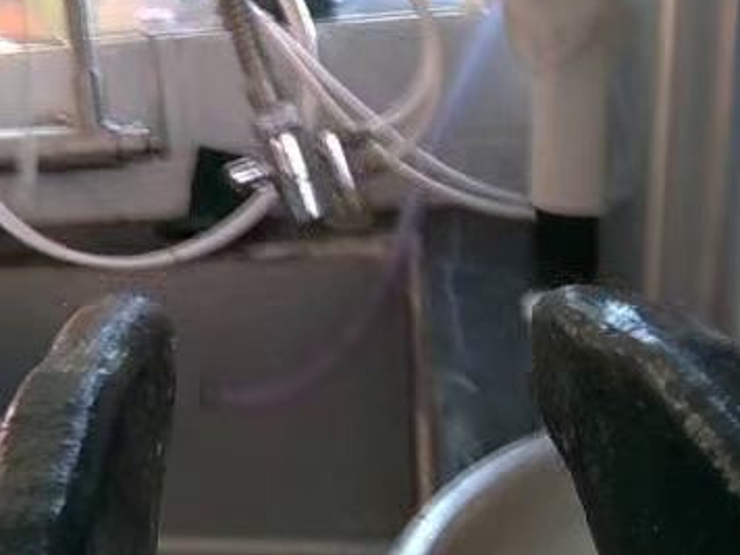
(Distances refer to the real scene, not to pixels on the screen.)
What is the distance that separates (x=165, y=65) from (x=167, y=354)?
48.2 cm

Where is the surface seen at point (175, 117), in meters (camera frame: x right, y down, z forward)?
(-0.133, -0.109, 0.554)

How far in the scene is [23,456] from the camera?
62mm

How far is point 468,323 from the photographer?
1.253ft

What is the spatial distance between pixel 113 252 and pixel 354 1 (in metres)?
0.236

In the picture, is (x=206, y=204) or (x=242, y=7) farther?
(x=206, y=204)

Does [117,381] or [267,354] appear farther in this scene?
[267,354]

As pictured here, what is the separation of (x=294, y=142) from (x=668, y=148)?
17.2 cm

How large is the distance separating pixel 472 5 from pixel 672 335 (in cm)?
46.4

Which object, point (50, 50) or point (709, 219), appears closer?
point (709, 219)

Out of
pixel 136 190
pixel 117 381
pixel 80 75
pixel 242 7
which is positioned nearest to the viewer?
pixel 117 381

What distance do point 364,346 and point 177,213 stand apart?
169mm

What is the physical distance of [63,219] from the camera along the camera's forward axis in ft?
1.868

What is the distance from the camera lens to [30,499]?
0.192ft

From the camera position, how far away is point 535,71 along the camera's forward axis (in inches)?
16.15

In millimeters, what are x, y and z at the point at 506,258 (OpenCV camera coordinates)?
(71, -10, 454)

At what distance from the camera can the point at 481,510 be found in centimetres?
19.5

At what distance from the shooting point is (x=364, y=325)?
53.2 cm

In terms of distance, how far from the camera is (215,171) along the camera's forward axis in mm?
571

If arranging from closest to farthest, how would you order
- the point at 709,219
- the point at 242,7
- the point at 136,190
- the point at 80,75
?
the point at 709,219 → the point at 242,7 → the point at 80,75 → the point at 136,190

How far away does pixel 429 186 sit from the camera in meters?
0.480

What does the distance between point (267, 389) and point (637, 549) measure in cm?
48.5

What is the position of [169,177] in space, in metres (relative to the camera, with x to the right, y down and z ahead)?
(-0.141, -0.070, 0.572)
